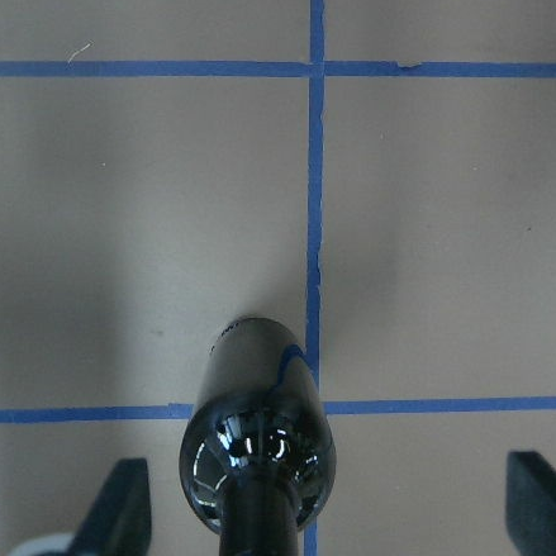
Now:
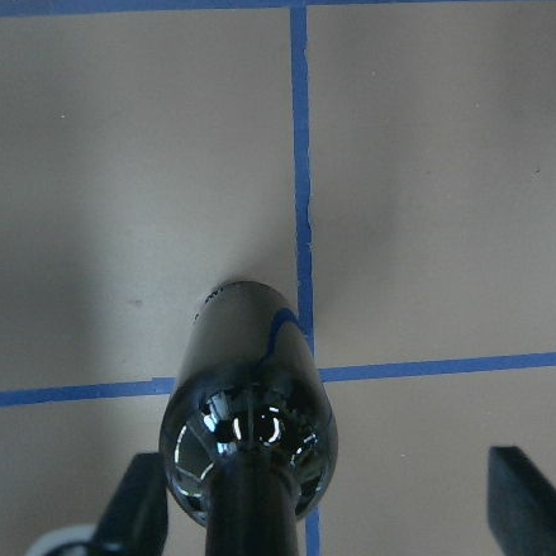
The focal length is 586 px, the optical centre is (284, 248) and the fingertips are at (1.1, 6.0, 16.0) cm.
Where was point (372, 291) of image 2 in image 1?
[374, 333]
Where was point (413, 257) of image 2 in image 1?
[413, 303]
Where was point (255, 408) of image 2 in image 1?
[264, 429]
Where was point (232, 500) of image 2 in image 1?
[243, 509]
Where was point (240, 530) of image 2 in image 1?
[250, 536]
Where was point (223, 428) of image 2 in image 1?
[236, 445]
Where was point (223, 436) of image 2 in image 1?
[236, 451]
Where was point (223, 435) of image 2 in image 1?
[236, 450]
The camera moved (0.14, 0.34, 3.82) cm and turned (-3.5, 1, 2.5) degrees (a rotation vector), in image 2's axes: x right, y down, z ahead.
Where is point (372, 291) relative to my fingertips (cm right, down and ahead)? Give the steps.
Same point in image 1: (374, 333)
Lens distortion: small
With the camera's turn undone = (374, 333) rotated by (3.5, -1, -2.5) degrees = (366, 293)
Parallax in x = 366 - 372 = -6 px, too small to triangulate
Depth ≈ 38.3 cm
Right of the camera = (x - centre x) * depth / focal length = (372 - 284) * 38.3 / 586 = 5.8 cm
Down from the camera = (y - centre y) * depth / focal length = (291 - 248) * 38.3 / 586 = 2.8 cm
Offset = (right, down, depth) - fingertips = (5.8, 2.8, 38.3) - (1.1, 6.0, 16.0) = (4.7, -3.2, 22.3) cm
Would closing now pinch that exact spot? no
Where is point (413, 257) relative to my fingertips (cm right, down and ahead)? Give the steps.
Same point in image 1: (413, 303)
Lens distortion: small
With the camera's turn undone = (413, 303) rotated by (3.5, -1, -2.5) degrees = (403, 262)
Parallax in x = 403 - 413 = -10 px
Pixels from centre = 403 - 284 = 119 px
Depth = (focal length * move right - pixels from centre * move ahead) / parallax = (586 * 0.14 - 119 * 3.82) / (-10) = (82.04 - 454.58) / (-10) = -372.54 / (-10) = 37.3 cm
Right of the camera = (x - centre x) * depth / focal length = (413 - 284) * 37.3 / 586 = 8.2 cm
Down from the camera = (y - centre y) * depth / focal length = (257 - 248) * 37.3 / 586 = 0.6 cm
Offset = (right, down, depth) - fingertips = (8.2, 0.6, 37.3) - (1.1, 6.0, 16.0) = (7.1, -5.4, 21.3) cm
Would closing now pinch that exact spot? no
